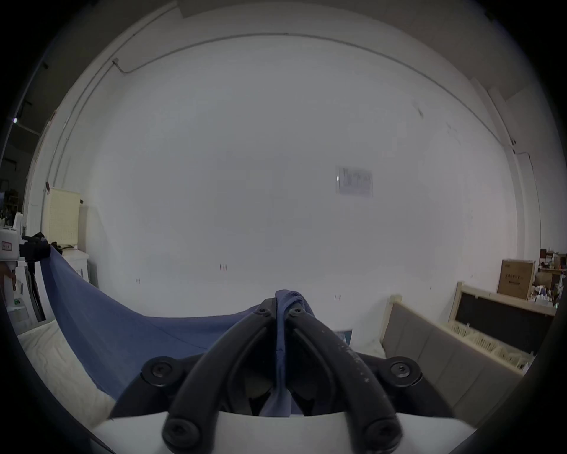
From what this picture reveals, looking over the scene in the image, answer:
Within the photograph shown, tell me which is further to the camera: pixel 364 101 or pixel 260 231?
pixel 364 101

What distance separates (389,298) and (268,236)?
0.785 m

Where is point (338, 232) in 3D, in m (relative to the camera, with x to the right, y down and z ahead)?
(0.281, 0.027, 0.830)

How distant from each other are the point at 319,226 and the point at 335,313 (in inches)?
18.99

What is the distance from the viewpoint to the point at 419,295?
819mm

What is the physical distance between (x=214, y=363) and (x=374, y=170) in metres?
1.053

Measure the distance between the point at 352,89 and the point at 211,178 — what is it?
1.159m

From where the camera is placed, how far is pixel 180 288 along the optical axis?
0.794m

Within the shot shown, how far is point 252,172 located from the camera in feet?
2.745

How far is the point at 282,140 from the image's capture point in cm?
84.9

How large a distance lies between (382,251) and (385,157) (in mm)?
577

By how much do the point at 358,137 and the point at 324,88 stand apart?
0.450 m

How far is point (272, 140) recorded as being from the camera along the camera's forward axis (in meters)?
0.848

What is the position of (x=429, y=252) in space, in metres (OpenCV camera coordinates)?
(0.976, 0.169, 0.834)

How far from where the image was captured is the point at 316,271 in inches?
32.21

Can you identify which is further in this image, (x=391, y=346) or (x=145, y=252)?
(x=145, y=252)

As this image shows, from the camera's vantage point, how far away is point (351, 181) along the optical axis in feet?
2.774

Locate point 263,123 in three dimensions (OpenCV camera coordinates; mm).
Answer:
(-119, -605, 852)

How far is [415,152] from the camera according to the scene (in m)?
0.868

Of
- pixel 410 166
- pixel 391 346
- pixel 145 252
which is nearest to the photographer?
pixel 391 346

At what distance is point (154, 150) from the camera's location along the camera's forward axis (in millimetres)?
832

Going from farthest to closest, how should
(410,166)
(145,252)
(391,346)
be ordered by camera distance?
1. (410,166)
2. (145,252)
3. (391,346)
